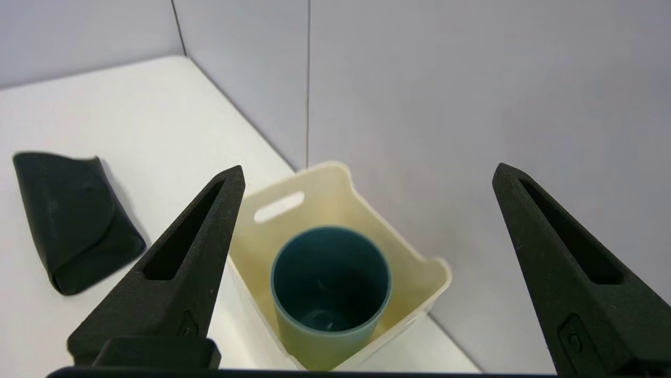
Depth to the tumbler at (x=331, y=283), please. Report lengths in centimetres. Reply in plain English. I'd say 27.2 cm.
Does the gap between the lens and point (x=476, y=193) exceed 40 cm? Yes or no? No.
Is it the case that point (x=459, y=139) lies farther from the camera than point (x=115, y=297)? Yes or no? Yes.
